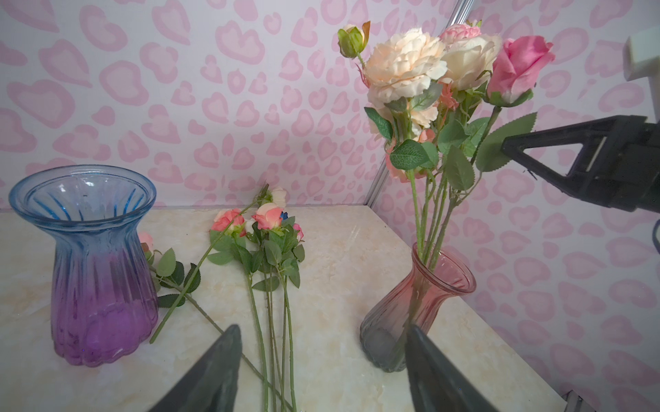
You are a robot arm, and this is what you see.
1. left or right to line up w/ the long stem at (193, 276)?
Left.
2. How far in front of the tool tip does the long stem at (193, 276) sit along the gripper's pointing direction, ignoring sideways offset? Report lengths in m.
Approximately 0.251 m.
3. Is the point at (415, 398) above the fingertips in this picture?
No.
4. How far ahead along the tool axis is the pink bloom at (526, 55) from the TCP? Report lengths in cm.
Approximately 20.0 cm.
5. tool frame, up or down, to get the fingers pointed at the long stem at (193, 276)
Down.
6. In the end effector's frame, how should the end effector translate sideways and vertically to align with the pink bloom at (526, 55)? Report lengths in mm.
204 mm right / 110 mm up.
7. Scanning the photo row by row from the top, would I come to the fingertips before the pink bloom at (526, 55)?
No.
